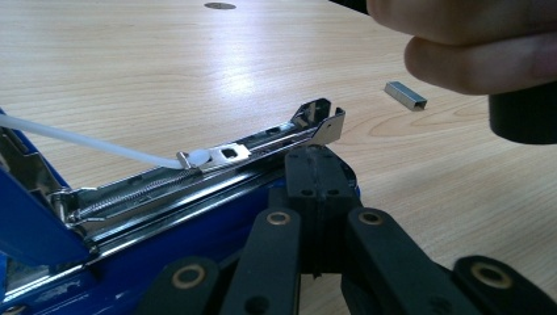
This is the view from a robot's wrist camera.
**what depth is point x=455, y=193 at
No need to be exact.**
Approximately 15 centimeters

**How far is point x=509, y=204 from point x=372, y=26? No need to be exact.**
Approximately 36 centimeters

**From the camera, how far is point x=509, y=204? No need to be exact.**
Approximately 14 centimeters

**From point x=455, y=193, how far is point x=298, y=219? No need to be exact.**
Approximately 12 centimeters

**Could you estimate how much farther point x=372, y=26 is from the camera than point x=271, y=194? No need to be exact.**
Approximately 35 centimeters

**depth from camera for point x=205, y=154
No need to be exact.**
Approximately 9 centimeters

